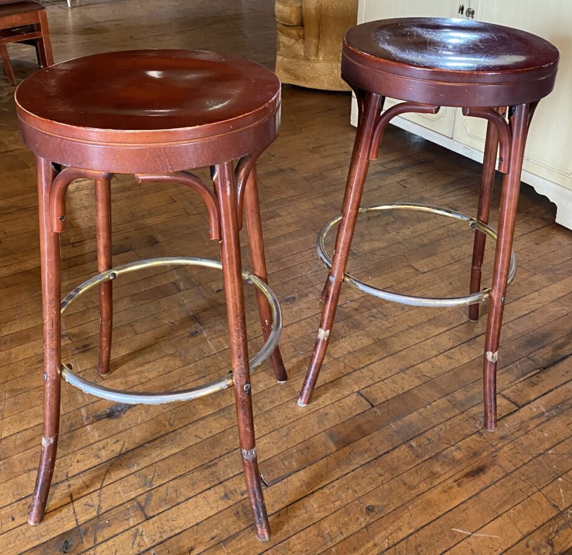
Tell me the distance between the camera and the round stool seat seen at column 148, row 109.
[A] 0.93 meters
[B] 1.49 meters
[C] 0.58 meters
Answer: B
From the camera's point of view, is the metal footrest ring seen at column 181, row 393 or the bar stool seen at column 153, row 147 farther away?
[A] the bar stool
[B] the metal footrest ring
Answer: B
How far away from the viewer does the point at column 164, row 175 sit?
[A] 1.48 meters
[B] 4.72 meters
[C] 2.64 meters
Answer: A
